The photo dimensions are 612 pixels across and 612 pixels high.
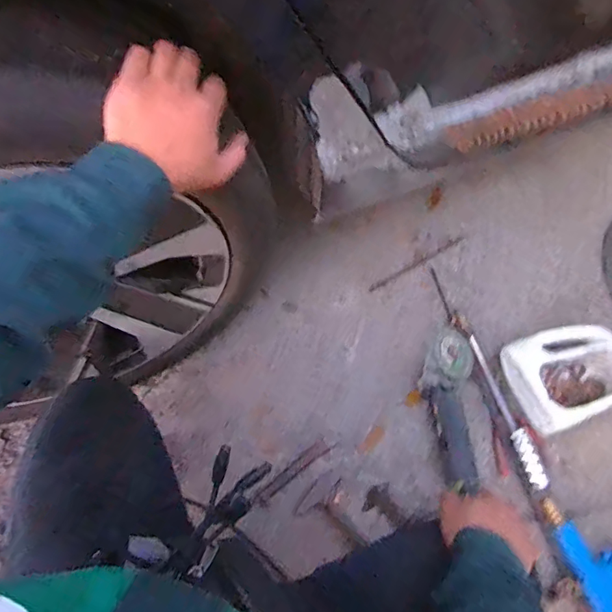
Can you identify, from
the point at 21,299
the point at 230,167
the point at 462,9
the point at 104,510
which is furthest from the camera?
the point at 104,510

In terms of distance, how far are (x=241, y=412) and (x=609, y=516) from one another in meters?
0.689

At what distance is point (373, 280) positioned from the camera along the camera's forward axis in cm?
104.3

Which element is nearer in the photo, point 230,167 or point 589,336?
point 230,167

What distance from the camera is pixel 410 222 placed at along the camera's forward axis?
1.128 meters

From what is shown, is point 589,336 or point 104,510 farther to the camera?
point 589,336

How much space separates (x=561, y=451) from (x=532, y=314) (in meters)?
0.282

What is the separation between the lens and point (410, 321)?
3.309 ft

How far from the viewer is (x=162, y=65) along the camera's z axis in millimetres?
420

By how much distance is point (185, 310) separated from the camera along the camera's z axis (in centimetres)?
76.8

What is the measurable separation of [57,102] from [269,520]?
2.291 ft

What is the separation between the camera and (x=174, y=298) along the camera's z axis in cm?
73.1

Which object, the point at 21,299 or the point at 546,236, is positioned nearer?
the point at 21,299

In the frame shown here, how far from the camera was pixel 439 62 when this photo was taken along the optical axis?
57.5 cm

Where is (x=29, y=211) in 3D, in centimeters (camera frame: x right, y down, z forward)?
(-20.3, -6.9, 35.0)

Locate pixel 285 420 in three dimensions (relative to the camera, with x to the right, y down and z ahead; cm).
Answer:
(-3.9, 21.6, 90.4)

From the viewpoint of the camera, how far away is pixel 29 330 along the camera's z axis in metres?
0.328

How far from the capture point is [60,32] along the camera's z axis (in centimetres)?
41.0

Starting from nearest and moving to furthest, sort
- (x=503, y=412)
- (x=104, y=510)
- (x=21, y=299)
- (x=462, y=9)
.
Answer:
(x=21, y=299), (x=462, y=9), (x=104, y=510), (x=503, y=412)

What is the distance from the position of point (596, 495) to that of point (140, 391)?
85.5cm

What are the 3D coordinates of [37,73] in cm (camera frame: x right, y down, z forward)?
(-23.4, -20.3, 41.5)

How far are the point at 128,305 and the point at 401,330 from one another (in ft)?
1.811

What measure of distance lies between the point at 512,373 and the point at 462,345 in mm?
126
